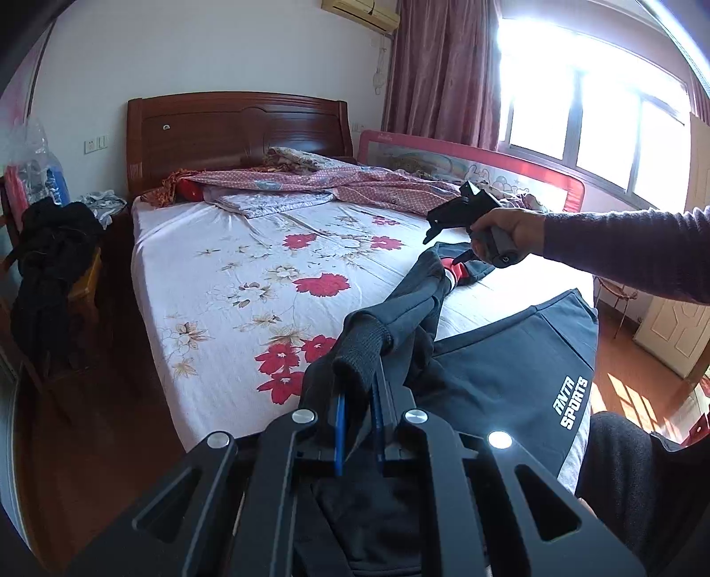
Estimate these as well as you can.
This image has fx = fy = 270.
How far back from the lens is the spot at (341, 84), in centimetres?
184.5 centimetres or so.
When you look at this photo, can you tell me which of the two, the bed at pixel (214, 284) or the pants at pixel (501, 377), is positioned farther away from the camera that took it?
I'd go with the bed.
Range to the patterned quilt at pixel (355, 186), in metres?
Roughly 1.184 metres from the viewpoint.
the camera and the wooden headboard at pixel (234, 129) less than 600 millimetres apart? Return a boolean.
false
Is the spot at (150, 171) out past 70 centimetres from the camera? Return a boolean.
true
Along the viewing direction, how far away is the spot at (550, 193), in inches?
47.3 inches from the camera.
